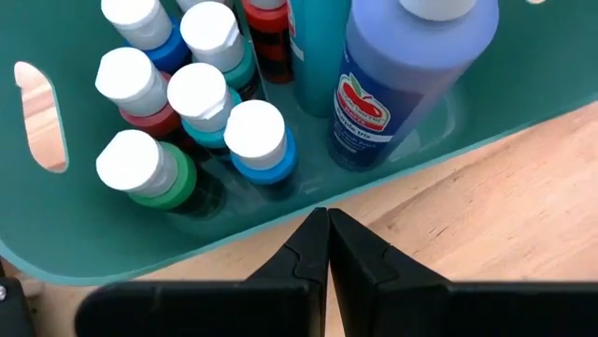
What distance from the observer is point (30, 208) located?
0.395 feet

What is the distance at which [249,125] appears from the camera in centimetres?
13.2

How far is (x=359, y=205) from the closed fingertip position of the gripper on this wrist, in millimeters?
117

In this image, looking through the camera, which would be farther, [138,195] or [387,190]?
[387,190]

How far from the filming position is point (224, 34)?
5.73 inches

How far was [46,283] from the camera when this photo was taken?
21.2cm

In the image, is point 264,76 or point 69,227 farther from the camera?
point 264,76

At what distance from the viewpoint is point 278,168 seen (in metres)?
0.152

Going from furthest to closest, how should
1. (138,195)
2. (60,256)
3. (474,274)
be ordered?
(474,274), (138,195), (60,256)

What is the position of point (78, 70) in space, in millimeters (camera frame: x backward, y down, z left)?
(-177, -59, 132)

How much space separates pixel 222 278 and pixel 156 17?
0.165 m

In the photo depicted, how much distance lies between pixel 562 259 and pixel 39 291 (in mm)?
368

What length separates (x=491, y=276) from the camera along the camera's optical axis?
20.9 cm

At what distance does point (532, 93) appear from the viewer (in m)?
0.166

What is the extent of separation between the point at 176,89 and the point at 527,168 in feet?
0.813

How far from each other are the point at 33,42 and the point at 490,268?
0.306 m

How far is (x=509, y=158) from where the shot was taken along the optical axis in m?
0.229

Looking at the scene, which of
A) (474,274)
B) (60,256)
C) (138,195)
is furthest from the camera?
(474,274)

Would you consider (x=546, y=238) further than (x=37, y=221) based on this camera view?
Yes

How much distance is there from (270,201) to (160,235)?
0.246ft

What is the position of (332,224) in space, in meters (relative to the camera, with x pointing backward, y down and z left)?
(-0.091, 0.016, -0.009)

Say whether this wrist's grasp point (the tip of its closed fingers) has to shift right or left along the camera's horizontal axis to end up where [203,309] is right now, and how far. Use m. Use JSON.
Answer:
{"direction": "left", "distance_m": 0.022}

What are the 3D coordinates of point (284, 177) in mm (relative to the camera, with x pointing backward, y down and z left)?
(-159, 3, 9)

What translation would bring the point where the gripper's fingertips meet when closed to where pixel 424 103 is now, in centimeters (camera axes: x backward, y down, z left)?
(-1.2, -4.6, -4.0)

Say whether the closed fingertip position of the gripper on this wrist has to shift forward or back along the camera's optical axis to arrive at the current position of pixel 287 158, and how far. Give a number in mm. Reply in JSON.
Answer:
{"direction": "forward", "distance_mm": 43}

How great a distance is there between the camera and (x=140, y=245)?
0.519ft

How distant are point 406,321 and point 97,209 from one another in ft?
0.533
